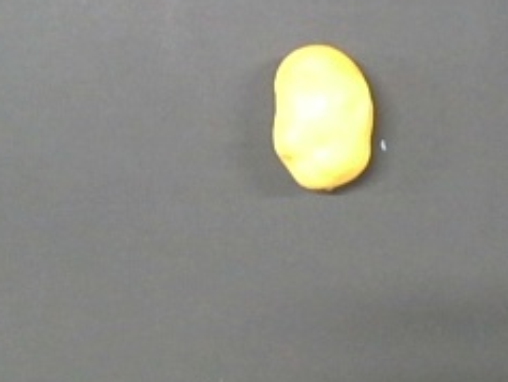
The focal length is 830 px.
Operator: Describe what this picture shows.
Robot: A single bright yellow, potato-like object lies on a plain grey surface, with a tiny white speck beside it.
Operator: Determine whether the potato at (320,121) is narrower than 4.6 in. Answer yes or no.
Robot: yes
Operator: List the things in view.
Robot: There is a yellow potato-like object and a tiny white speck on a grey surface.
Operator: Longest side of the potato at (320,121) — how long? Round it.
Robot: about 4 in
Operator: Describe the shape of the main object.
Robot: It is a lumpy, rounded oval with slightly uneven edges.
